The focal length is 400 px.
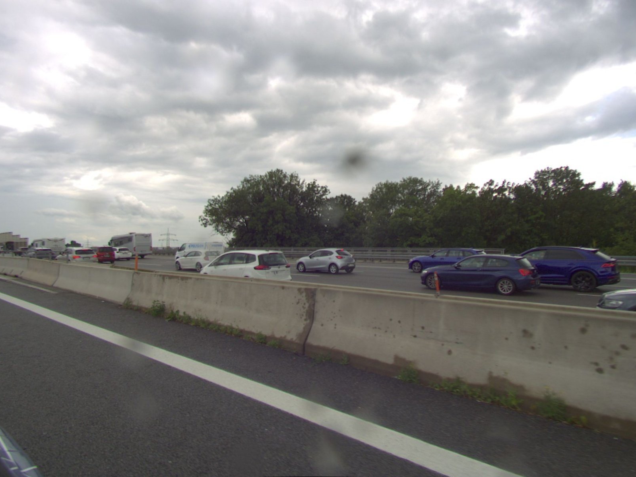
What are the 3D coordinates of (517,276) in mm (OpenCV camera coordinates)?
(6820, 1261, 13670)

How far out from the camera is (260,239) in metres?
75.5

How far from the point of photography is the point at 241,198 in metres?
75.5

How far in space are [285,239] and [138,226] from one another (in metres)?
67.6

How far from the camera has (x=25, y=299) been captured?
10509mm

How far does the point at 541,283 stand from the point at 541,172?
69.9 meters

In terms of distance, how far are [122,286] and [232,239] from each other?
68.3 metres

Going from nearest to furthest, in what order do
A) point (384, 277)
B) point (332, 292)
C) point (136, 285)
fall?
1. point (136, 285)
2. point (332, 292)
3. point (384, 277)

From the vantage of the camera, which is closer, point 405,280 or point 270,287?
point 270,287

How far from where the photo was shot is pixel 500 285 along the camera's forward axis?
14.1 metres

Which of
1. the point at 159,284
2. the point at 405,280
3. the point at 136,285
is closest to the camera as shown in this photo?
the point at 159,284

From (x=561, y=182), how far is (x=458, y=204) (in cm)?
2029

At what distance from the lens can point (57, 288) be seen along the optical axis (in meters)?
12.8

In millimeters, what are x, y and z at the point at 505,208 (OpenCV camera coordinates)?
(32795, -5186, 69927)

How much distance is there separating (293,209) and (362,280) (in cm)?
5648

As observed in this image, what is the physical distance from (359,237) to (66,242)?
5000 centimetres

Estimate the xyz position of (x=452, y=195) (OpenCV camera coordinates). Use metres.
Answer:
(24.10, -7.52, 71.29)

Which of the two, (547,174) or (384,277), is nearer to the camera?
(384,277)

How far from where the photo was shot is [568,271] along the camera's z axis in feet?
49.6

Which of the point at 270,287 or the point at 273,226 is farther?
the point at 273,226

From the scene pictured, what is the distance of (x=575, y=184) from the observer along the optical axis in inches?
2777

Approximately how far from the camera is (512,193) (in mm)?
74030

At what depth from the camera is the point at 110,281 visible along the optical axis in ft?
33.8
